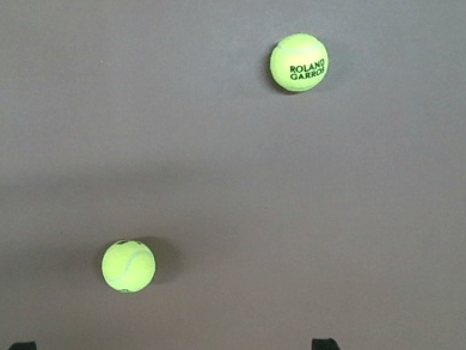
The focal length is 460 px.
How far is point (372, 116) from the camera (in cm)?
60.0
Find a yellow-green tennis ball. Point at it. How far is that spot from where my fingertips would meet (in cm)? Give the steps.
Where the fingertips would meet: pixel (175, 347), depth: about 16.4 cm
Yellow-green tennis ball: pixel (300, 62), depth: about 53.3 cm
Forward = object depth - fingertip depth = 53.3 - 16.4 = 36.9 cm
Right of the fingertips: about 11.9 cm
Down from the fingertips: about -19.4 cm
Distance = sqrt(forward^2 + right^2 + down^2) = sqrt(36.9^2 + 11.9^2 + (-19.4)^2) = 43.4 cm
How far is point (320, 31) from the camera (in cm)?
58.2
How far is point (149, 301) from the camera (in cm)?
64.8
